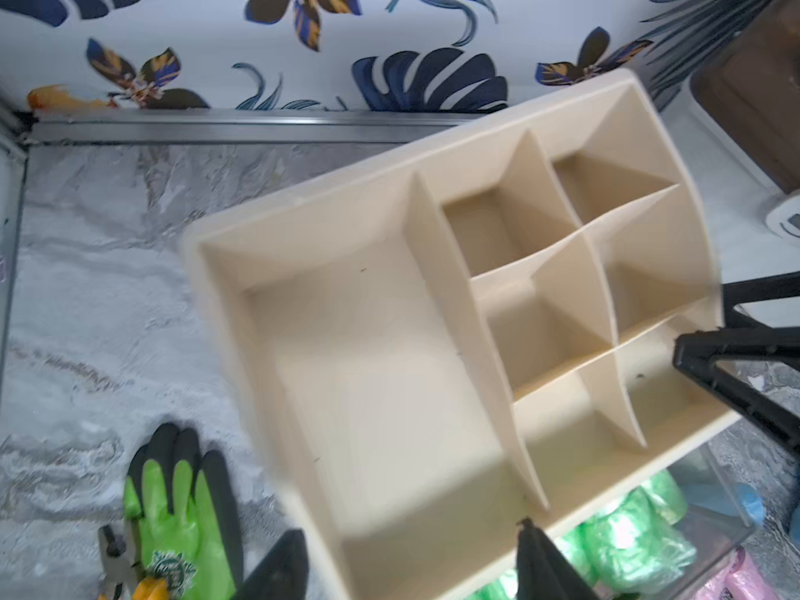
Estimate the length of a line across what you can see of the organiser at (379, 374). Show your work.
Actual span ≈ 16.6 cm
Edge pixels: (408, 144), (559, 537)
Apparent span = √((559 − 408)² + (537 − 144)²) = 421 px
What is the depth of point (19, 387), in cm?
37.0
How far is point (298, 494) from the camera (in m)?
0.138
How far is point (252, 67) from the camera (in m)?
0.435
